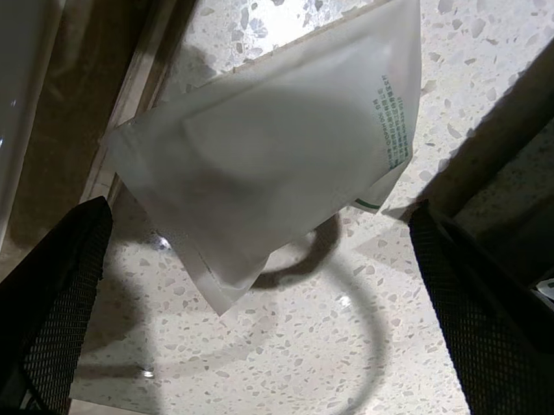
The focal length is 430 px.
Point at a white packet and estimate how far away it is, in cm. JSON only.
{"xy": [280, 143], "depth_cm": 12.0}
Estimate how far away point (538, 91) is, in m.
0.131
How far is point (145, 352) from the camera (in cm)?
18.9
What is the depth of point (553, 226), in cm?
15.9
